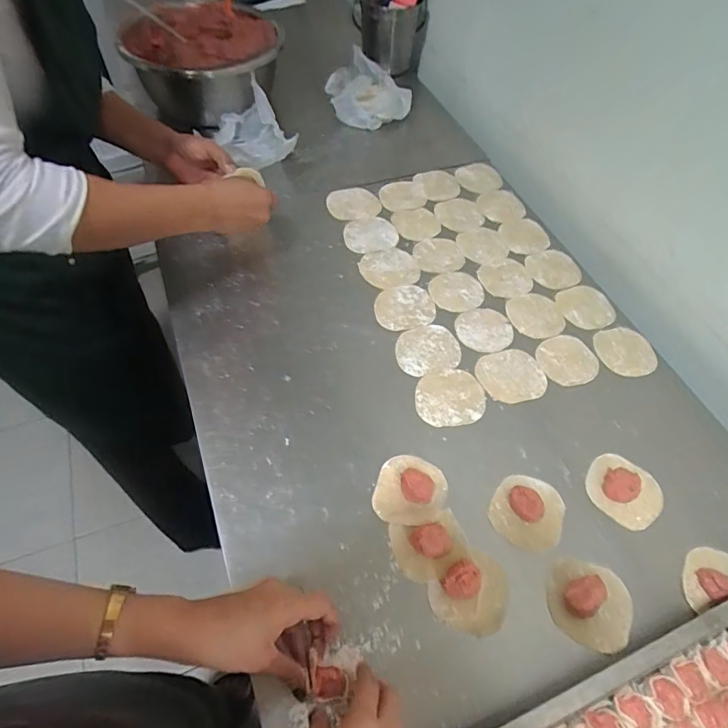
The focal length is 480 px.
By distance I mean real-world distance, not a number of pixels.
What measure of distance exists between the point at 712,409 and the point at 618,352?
0.408ft

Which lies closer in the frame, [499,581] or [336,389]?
[499,581]

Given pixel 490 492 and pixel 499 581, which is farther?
pixel 490 492

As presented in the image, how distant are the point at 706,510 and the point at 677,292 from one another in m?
0.280

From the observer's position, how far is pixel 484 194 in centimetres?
79.7

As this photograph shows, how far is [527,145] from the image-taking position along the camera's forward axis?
1310mm

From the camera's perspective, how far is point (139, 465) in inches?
38.13

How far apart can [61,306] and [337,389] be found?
41.7 cm

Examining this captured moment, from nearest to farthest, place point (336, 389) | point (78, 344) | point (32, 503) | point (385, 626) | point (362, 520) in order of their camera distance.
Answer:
point (385, 626) → point (362, 520) → point (336, 389) → point (78, 344) → point (32, 503)

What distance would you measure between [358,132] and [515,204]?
303 millimetres

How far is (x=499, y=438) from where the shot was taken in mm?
565

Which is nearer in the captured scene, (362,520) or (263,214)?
(362,520)

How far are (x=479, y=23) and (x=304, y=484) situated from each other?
1.026m

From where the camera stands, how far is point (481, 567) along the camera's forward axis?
0.482m

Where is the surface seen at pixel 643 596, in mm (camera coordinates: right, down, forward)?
(280, 233, 479)

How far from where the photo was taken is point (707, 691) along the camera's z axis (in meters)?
0.408

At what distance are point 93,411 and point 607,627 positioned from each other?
0.814 meters

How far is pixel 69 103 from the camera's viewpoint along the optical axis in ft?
1.952

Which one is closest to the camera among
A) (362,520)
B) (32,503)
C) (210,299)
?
(362,520)

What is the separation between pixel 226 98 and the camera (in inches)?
33.43

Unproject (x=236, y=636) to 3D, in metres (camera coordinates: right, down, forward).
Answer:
(-0.102, 0.218, 0.381)

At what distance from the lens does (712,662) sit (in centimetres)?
42.3

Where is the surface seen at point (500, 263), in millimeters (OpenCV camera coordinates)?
(205, -151, 717)
